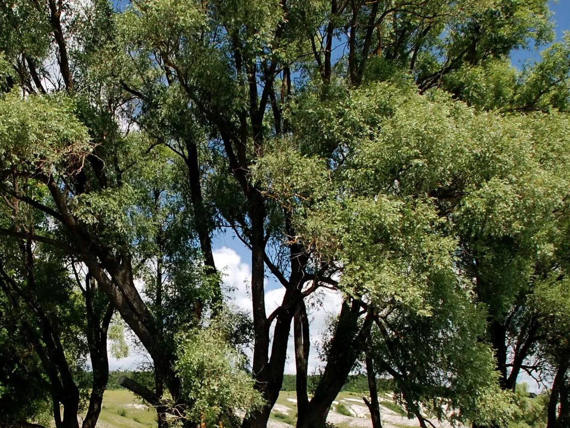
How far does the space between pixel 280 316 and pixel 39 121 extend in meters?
10.9

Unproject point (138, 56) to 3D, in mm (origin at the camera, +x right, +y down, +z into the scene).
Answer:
(-4777, -5077, 26968)

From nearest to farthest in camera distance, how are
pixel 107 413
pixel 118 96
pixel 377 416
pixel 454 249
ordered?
pixel 454 249
pixel 118 96
pixel 377 416
pixel 107 413

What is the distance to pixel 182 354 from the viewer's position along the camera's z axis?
23.4 m

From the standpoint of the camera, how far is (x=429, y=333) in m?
24.7

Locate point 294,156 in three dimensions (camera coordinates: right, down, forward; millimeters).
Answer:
(232, -1644, 24895)

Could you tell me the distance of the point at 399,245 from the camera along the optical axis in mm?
22790

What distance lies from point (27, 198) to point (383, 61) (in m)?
12.1

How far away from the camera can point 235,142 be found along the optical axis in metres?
28.5

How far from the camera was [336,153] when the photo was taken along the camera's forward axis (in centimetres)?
2685

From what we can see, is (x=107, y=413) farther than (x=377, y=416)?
Yes

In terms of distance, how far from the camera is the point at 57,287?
3274 centimetres

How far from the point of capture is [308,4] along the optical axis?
88.9ft

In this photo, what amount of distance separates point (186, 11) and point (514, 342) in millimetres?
18377

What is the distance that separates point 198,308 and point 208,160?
19.6 ft

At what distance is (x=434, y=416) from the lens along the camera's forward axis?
25245 mm

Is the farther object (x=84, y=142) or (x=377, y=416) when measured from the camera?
(x=377, y=416)

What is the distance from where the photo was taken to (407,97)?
84.9ft

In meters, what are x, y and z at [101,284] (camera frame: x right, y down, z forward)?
(-6.21, 2.38, 27.28)

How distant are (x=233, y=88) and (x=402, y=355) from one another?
986 cm

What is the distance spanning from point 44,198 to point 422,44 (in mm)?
14611

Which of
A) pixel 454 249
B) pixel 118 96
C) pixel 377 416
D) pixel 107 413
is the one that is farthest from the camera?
pixel 107 413
